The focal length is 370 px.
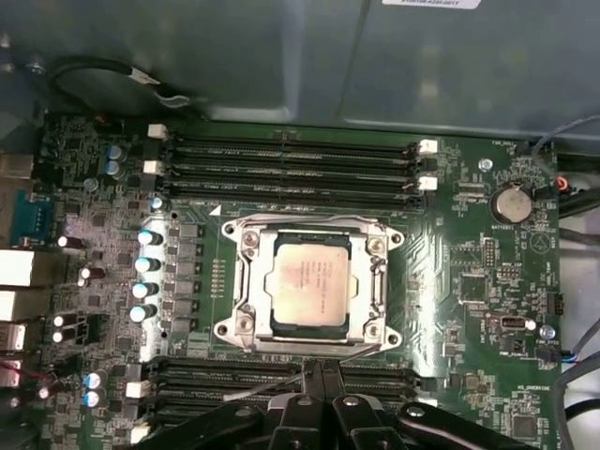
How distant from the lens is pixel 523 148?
0.215m

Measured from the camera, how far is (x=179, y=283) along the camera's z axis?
200 millimetres

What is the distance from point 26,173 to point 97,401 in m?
0.123

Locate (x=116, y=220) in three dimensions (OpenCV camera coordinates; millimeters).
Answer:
(-103, -5, 209)

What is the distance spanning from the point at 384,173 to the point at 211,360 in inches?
5.54

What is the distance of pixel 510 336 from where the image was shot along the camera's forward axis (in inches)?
8.15

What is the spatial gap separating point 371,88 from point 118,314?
177mm

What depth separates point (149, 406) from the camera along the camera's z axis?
18.7cm

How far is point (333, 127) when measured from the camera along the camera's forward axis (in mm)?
219

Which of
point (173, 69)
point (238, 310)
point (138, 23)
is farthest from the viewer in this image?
point (238, 310)

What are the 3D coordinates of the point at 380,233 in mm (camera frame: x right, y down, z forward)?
(46, 3, 208)

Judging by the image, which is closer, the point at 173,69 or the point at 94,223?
the point at 173,69

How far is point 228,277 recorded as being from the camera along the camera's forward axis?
0.207m

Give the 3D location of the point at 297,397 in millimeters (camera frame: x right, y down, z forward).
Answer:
(0, 52, 114)

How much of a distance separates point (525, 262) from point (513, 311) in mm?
29

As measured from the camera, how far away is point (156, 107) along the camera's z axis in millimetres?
204

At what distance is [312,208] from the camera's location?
211 millimetres

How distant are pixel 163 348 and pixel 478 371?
17.4 cm

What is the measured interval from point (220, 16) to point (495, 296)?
19.6 centimetres

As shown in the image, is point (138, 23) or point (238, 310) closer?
point (138, 23)

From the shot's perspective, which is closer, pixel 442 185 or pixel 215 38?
pixel 215 38

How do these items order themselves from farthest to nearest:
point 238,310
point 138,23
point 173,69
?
point 238,310
point 173,69
point 138,23

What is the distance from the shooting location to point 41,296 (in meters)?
0.196
